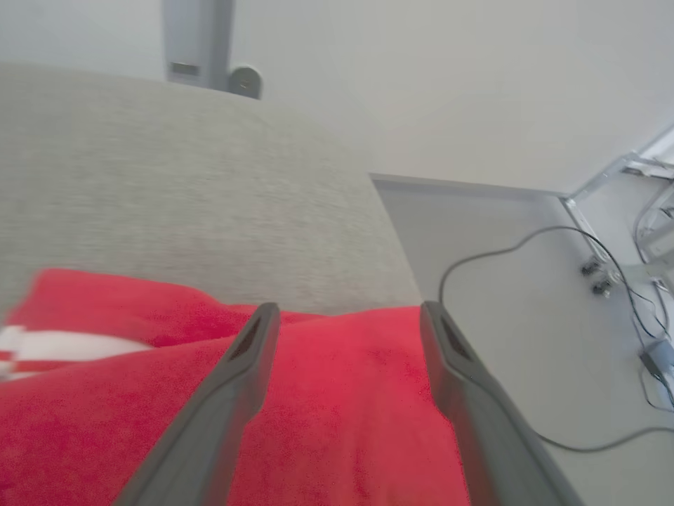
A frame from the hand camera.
How much distance separates the camera from the spot at pixel (293,244)?
23.5 centimeters

what is distance of the spot at pixel (251,262) to the camera
21.7 centimeters

Camera distance of the spot at pixel (37,150)?
20.1 centimeters

